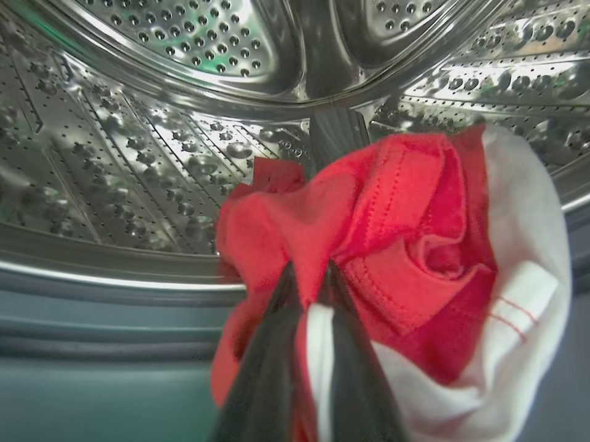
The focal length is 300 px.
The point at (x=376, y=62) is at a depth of 33cm.
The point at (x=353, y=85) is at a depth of 34cm.
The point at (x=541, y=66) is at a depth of 22cm.
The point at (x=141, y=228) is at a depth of 24cm.
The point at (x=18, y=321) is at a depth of 12cm.
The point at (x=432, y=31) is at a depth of 29cm.
